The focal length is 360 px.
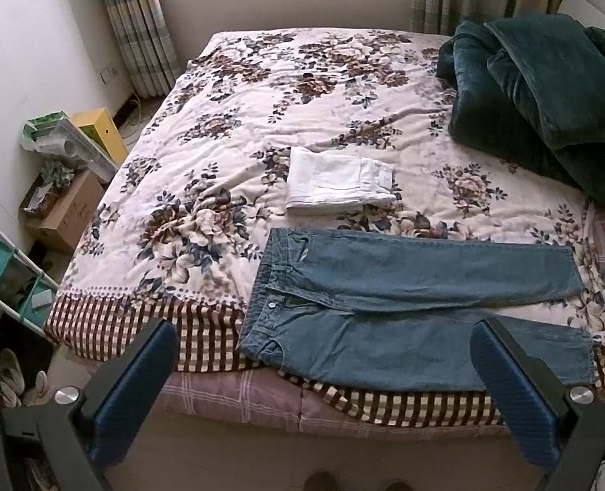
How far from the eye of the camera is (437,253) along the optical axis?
2.765 ft

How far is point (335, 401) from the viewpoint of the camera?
674 mm

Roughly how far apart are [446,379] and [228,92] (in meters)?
1.300

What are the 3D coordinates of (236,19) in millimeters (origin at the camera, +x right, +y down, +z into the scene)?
(-430, -1383, 1848)

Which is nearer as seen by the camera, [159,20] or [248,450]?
[248,450]

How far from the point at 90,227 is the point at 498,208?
4.283 feet

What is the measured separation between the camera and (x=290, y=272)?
0.835m

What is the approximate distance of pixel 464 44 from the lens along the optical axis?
1.108 metres

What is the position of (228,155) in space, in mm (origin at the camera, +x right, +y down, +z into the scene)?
(-247, -291, 1126)

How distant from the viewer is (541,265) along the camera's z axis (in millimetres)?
790

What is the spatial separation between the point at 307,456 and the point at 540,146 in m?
1.267

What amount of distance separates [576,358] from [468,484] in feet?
2.051

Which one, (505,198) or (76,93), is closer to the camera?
(505,198)

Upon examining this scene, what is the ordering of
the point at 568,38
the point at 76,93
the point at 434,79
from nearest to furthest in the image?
the point at 568,38 < the point at 434,79 < the point at 76,93

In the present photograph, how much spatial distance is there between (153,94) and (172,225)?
69.31 inches

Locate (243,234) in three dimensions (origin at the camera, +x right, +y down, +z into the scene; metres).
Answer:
(-0.159, -0.028, 0.950)

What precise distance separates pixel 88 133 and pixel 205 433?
64.04 inches

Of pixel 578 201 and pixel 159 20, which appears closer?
pixel 578 201

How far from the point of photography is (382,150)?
1085mm

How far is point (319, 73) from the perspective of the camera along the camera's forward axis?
1.374 metres

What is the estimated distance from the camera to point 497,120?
3.139 feet

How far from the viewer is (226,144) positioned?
116.8 cm

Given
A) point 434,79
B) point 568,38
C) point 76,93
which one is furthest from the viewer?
point 76,93
